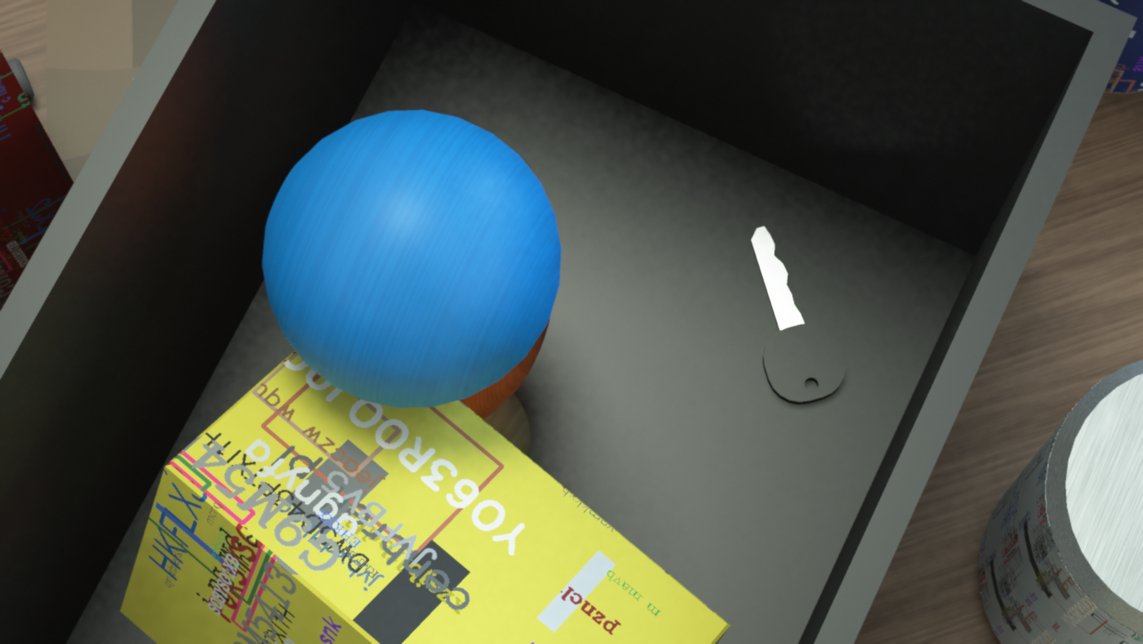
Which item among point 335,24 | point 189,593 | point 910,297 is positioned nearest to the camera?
point 189,593

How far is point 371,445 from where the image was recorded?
0.582 meters

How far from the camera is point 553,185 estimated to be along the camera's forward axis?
73.5cm

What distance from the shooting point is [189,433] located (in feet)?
2.340

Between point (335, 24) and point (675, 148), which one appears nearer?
point (335, 24)

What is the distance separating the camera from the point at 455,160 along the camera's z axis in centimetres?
54.7

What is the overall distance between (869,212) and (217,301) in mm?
193

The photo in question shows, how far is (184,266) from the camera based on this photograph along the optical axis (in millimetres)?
642

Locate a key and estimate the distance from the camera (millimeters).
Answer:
(794, 338), 719 millimeters

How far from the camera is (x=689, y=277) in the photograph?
72.7cm

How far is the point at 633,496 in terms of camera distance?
0.709m

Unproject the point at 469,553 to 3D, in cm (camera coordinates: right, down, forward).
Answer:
(-2.4, 5.3, 57.3)

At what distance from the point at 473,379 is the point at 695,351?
174mm

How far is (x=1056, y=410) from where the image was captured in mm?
721

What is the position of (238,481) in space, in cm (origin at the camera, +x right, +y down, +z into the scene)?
(-7.6, 3.6, 56.6)

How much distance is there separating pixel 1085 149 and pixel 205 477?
310mm

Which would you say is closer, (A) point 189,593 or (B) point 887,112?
(A) point 189,593

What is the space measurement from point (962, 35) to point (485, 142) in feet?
0.414
